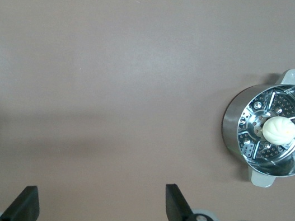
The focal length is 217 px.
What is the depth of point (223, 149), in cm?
61.7
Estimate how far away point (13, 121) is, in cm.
60.8
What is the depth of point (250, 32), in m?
0.579
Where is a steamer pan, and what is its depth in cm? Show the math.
Pixel: (263, 135)
Edges: (258, 85), (258, 186)
Size in the image = 186 - 85 = 101 px
Actual size: about 27.2 cm
Distance from the camera = focal length * actual size / size in the image = 217 * 27.2 / 101 = 58.4 cm
